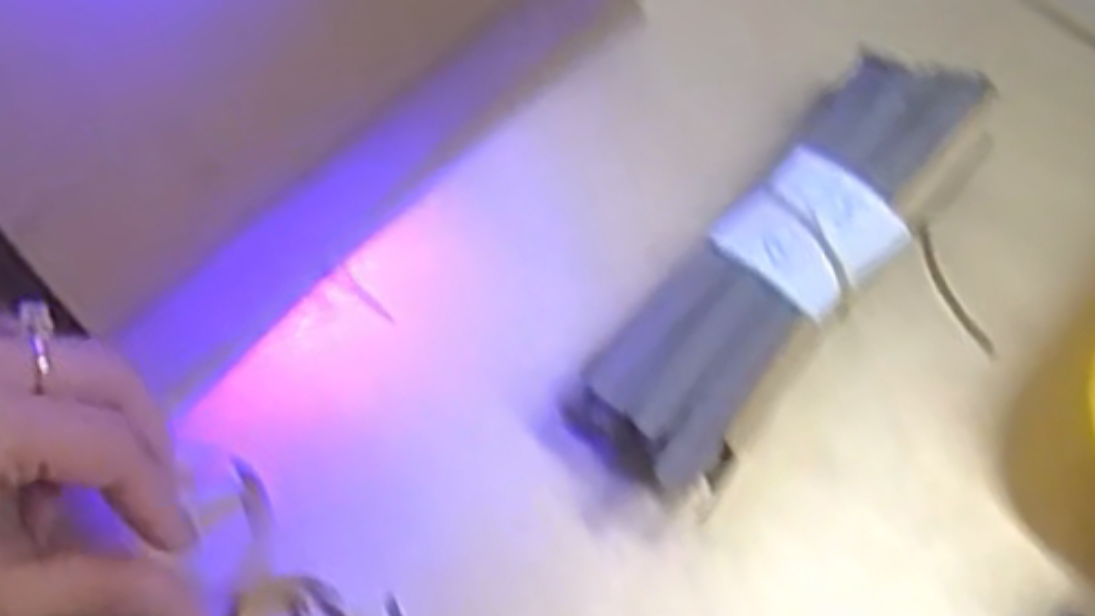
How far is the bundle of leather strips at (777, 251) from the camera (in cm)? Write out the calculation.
Endpoints: (953, 68), (616, 474)
Physical span ≈ 15.0 cm
Span in the image = sqrt((953 - 616)^2 + (474 - 68)^2) = 528 px
Focal length ≈ 1530 px
Depth = focal length * physical span / span in the image = 1530 * 15.0 / 528 = 43.5 cm
